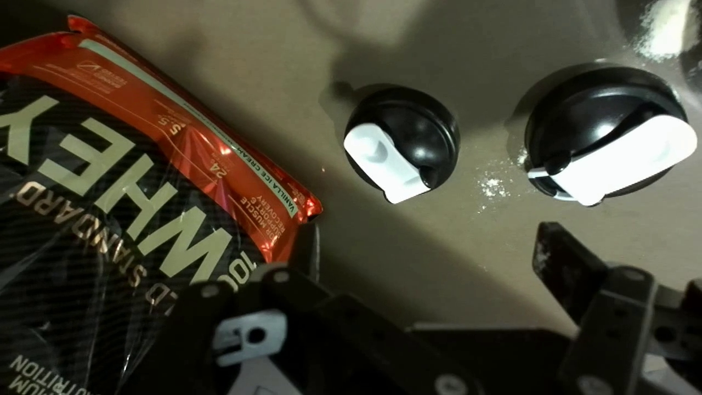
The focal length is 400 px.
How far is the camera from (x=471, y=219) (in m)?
0.38

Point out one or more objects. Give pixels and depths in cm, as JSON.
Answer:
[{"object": "larger lid", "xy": [589, 107], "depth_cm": 25.8}, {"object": "smaller lid", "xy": [422, 118], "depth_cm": 30.1}]

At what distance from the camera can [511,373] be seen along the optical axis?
0.271ft

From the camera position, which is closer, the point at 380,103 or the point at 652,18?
the point at 652,18

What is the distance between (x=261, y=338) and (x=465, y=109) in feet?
0.81

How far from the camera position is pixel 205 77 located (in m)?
0.36

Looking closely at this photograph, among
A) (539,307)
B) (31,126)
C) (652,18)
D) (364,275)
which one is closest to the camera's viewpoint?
(652,18)

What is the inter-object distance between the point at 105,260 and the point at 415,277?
30.5cm

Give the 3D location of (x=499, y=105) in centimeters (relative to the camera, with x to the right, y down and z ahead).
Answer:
(10.8, -6.9, 29.8)

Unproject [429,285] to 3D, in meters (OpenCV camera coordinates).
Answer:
(0.086, 0.099, 0.458)

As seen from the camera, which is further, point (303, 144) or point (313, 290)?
point (303, 144)

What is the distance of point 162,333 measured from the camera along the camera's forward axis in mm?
92

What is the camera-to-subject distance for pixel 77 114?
0.28 meters

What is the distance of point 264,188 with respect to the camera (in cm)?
36.9

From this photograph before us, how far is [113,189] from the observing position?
279mm

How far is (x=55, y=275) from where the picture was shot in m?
0.26

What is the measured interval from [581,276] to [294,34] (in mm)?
265

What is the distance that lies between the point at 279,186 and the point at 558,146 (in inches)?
9.44
